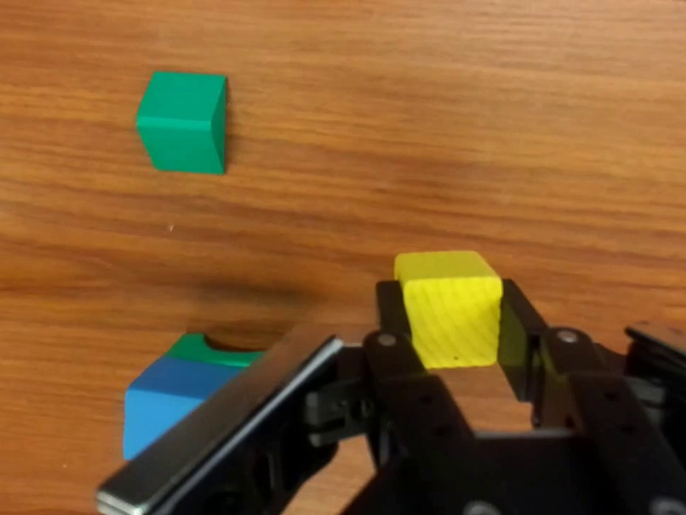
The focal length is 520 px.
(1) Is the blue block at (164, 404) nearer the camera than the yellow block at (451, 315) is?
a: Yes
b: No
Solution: b
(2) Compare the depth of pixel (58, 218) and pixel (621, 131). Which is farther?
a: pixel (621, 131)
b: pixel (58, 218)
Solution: b
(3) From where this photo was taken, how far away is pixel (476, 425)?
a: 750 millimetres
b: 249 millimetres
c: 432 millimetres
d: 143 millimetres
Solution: b
